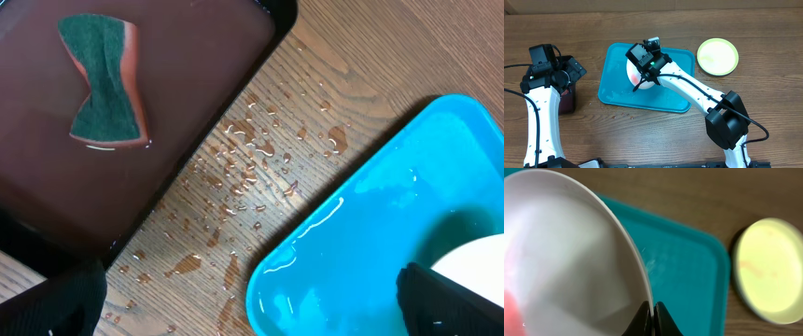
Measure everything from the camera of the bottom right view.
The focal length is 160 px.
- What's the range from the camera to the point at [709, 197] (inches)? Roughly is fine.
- approximately 12 inches
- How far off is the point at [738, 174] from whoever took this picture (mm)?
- approximately 334 millimetres
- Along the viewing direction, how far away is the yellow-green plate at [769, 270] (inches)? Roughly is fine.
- approximately 11 inches
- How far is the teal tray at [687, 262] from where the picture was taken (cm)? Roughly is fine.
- approximately 25 centimetres
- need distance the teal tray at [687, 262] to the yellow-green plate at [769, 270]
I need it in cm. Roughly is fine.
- approximately 17 centimetres
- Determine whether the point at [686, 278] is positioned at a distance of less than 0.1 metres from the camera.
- nope
